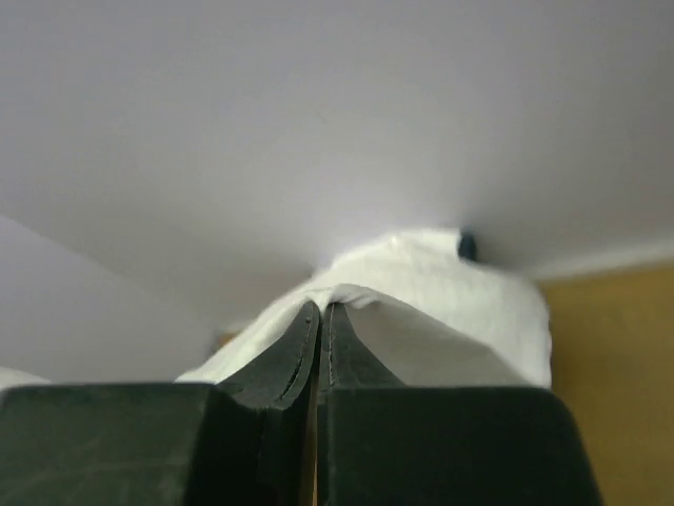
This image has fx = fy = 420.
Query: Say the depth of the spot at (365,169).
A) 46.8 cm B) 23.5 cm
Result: A
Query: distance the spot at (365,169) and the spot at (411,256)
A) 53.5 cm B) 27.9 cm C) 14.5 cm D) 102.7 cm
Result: C
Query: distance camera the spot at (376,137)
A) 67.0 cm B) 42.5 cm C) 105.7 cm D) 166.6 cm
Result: B
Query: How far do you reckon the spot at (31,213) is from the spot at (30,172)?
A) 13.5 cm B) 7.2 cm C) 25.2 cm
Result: A
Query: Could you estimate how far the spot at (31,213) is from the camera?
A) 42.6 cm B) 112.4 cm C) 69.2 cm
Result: C
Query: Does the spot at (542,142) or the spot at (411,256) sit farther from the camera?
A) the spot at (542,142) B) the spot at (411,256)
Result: B
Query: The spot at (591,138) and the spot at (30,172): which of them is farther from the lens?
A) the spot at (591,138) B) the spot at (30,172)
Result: B
